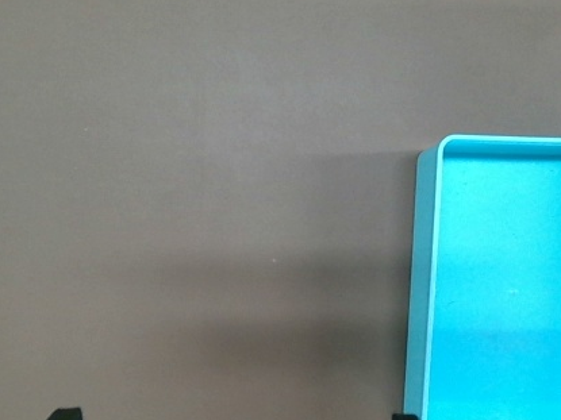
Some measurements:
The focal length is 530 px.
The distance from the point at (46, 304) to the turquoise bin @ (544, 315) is 21 in.
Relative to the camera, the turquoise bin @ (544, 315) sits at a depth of 22 in.
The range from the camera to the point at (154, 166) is 22 in.
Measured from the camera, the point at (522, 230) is 22 in away.
